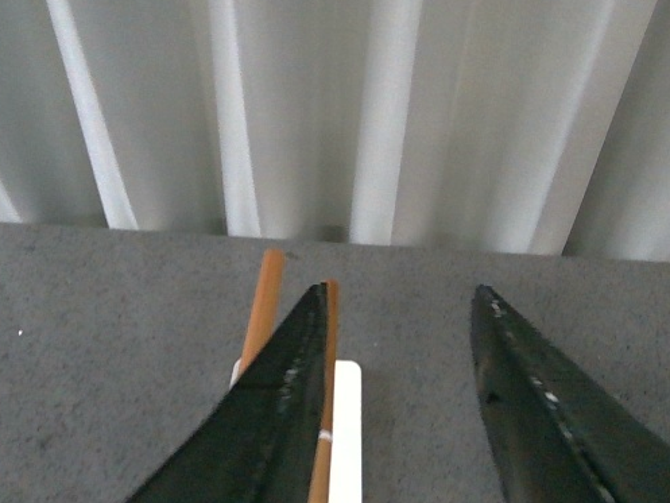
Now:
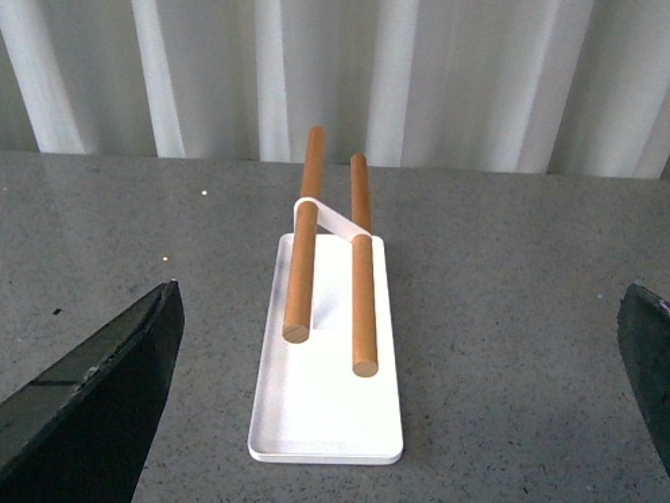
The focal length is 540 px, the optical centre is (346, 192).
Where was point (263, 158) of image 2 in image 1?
[230, 232]
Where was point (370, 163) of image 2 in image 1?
[354, 244]
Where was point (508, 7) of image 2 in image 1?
[524, 70]
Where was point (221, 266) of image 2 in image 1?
[159, 404]
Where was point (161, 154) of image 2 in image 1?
[111, 225]
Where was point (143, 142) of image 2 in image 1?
[93, 211]
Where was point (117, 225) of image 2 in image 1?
[42, 336]
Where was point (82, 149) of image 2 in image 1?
[18, 217]
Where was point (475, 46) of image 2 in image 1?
[481, 113]
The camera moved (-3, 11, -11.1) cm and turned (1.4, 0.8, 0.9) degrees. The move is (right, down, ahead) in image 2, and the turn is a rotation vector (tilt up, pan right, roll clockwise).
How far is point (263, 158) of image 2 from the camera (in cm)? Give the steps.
In image 1: (230, 232)
Lens distortion: small
With the camera's turn undone = (230, 232) rotated by (-1.4, -0.8, -0.9) degrees = (223, 247)
Disparity in y = 247 - 158 = 89 px
Pixels from centre = 247 - 192 = 55 px
Depth = (focal length × move down - pixels from centre × move ahead) / disparity = (540 × 11 - 55 × (-11.1)) / 89 = (5940 - (-610.5)) / 89 = 6550.5 / 89 = 73.6 cm
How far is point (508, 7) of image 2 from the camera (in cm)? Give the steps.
In image 1: (524, 70)
Lens distortion: small
With the camera's turn undone = (524, 70) rotated by (-1.4, -0.8, -0.9) degrees = (513, 82)
Disparity in y = 82 - 7 = 75 px
Pixels from centre = 82 - 192 = -110 px
Depth = (focal length × move down - pixels from centre × move ahead) / disparity = (540 × 11 - (-110) × (-11.1)) / 75 = (5940 - 1221) / 75 = 4719 / 75 = 62.9 cm
